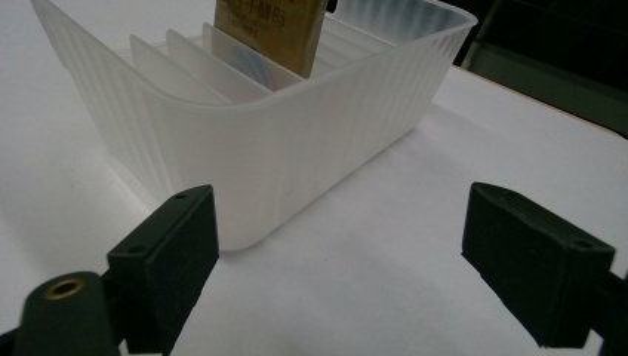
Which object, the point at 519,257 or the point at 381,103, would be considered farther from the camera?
the point at 381,103

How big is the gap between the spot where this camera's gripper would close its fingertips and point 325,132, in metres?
0.046

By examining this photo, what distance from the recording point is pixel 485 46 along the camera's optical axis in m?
1.479

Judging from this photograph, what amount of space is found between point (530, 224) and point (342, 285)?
0.354 ft

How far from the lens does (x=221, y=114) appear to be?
9.7cm

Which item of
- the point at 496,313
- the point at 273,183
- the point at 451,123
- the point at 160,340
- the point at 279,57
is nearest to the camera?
the point at 160,340

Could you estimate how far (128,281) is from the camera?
0.062 meters

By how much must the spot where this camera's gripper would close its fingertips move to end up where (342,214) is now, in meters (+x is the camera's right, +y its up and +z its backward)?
(0.009, -0.016, -0.086)

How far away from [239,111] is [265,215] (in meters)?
0.068

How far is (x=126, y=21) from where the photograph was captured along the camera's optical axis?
33.7 cm

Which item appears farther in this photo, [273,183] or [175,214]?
[273,183]

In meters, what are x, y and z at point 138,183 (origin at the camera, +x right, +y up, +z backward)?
(-0.102, -0.003, -0.188)

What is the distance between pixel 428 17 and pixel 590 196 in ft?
0.640

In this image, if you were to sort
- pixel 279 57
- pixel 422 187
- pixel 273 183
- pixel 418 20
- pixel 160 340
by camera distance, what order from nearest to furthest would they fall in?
pixel 160 340, pixel 273 183, pixel 279 57, pixel 422 187, pixel 418 20

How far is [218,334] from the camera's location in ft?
0.449

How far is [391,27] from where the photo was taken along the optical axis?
271mm

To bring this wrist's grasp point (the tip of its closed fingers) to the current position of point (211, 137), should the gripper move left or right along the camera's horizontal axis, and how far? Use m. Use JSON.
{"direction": "left", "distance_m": 0.042}

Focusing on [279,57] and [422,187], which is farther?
[422,187]

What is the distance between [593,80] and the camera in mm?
1360

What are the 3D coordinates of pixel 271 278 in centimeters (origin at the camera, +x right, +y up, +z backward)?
(-2.1, -5.0, -16.0)

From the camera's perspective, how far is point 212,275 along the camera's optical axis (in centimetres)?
15.5

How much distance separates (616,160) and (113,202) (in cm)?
42.1

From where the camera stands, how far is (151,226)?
0.072m

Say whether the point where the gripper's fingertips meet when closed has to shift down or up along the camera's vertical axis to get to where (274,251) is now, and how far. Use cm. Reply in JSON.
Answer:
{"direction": "down", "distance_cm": 3.3}

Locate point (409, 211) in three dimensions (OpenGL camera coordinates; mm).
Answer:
(63, -22, -211)

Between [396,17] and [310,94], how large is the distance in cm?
19.2

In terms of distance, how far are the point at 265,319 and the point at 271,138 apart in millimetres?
83
